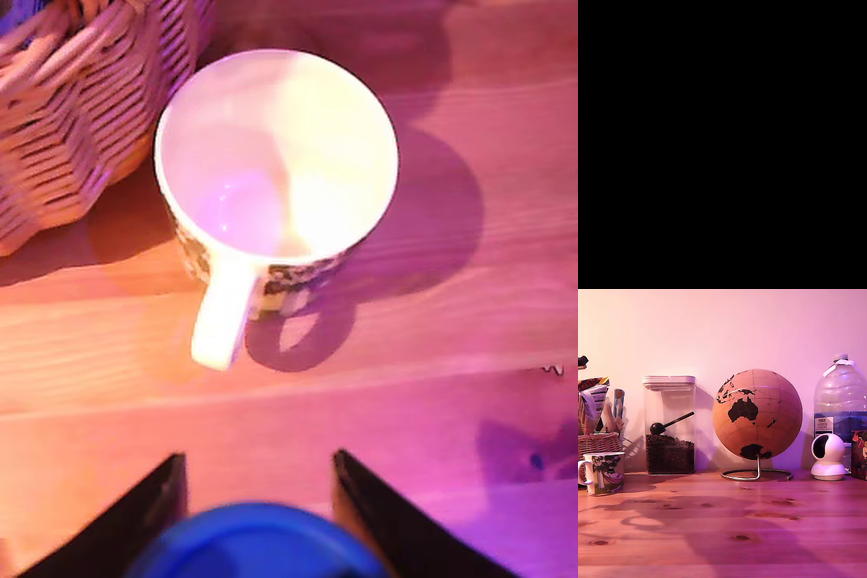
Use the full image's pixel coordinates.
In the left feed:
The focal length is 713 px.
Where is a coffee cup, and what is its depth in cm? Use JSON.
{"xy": [275, 171], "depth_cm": 31.2}
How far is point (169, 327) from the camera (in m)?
0.300
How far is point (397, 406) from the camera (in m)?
0.293
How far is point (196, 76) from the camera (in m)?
0.243
